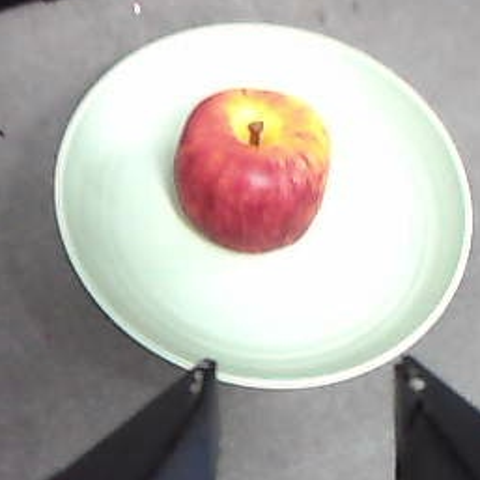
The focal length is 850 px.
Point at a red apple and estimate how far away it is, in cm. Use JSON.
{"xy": [253, 150], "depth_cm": 35.7}
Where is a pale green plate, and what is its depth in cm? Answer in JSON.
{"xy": [312, 312], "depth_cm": 39.5}
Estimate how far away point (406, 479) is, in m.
0.123
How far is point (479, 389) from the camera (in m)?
0.398
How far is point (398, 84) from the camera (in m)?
0.446
